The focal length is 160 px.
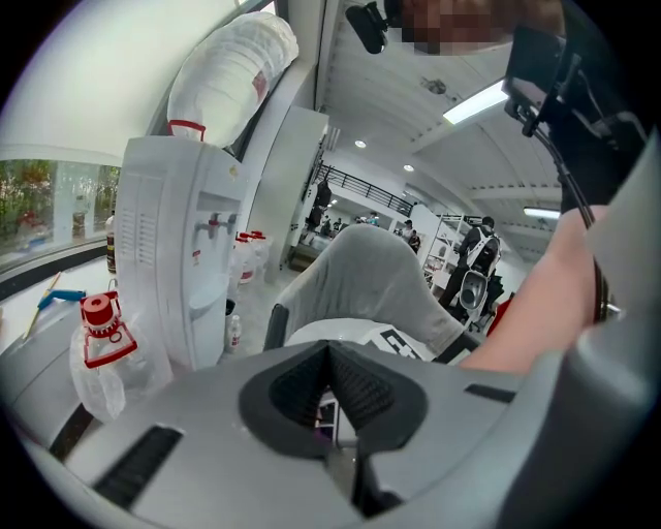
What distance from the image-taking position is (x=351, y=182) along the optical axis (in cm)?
396.0

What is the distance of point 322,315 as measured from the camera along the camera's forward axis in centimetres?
38.5

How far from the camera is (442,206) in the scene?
155.00 inches

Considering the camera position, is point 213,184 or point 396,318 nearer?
point 213,184

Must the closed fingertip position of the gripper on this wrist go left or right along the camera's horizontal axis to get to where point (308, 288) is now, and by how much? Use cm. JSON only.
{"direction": "left", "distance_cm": 4.7}

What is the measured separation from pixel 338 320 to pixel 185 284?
40.4cm

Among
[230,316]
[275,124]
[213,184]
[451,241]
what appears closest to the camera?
[213,184]

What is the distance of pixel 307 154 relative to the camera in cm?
130.3

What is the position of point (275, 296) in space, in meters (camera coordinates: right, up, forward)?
(-0.509, -0.300, 1.437)

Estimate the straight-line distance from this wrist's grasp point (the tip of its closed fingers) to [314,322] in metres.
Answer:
0.295

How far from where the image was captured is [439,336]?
0.378 m

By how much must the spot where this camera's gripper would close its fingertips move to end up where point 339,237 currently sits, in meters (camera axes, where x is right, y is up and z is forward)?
(0.019, 0.123, 0.276)

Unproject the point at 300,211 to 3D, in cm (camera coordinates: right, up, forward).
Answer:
(-35.6, 67.2, 188.3)

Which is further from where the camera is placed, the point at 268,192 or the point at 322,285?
the point at 268,192

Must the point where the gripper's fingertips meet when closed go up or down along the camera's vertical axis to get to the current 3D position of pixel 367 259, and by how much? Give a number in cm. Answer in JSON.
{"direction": "up", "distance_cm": 6.7}

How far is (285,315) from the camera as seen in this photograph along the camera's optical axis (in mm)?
195

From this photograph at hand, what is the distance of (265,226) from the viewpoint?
1.439 meters

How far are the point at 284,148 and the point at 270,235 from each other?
863 millimetres

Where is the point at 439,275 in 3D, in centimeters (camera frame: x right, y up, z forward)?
(205.3, -19.6, 253.5)

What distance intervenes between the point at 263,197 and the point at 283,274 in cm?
100.2

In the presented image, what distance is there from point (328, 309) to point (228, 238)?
1.344 feet

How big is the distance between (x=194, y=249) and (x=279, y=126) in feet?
5.201

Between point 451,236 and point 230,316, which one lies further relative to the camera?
point 451,236

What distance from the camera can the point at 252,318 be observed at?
102.6 cm

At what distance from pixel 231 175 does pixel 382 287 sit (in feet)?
1.752

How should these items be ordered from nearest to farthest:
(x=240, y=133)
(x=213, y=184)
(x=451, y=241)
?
(x=213, y=184), (x=240, y=133), (x=451, y=241)

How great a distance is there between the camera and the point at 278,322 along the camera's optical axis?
0.585ft
